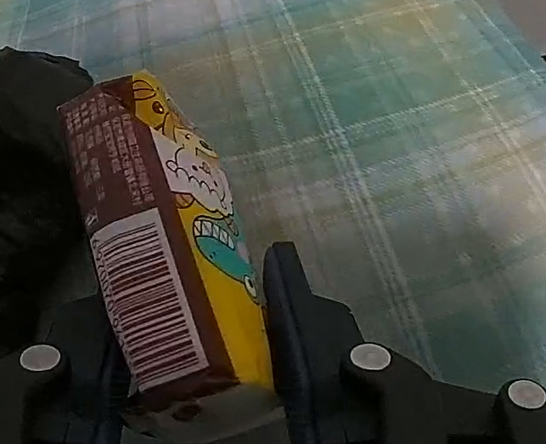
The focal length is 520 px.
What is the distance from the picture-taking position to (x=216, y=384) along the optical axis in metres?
0.074

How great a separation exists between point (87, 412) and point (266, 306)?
3.9 centimetres

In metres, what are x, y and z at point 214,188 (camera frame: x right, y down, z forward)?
(-0.011, -0.006, 0.099)

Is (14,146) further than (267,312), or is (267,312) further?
(14,146)

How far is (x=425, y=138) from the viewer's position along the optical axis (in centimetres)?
15.8

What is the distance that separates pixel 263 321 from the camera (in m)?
0.094

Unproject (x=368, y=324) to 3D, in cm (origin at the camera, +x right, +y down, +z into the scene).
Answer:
(2.5, 2.7, 13.1)

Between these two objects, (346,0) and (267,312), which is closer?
(267,312)

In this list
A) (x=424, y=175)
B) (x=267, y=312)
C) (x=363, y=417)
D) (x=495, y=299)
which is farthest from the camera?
(x=424, y=175)

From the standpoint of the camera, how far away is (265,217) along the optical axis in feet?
0.500

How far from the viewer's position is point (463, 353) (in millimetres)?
123

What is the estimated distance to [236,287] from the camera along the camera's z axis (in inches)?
3.42

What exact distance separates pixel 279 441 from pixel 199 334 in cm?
5.7

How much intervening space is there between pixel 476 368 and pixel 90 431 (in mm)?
91

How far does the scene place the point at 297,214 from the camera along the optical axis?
15.1 cm

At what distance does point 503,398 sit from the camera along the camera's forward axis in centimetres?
7.4

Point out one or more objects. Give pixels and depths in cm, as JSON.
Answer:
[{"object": "tissue pack", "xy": [173, 247], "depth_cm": 8.6}]
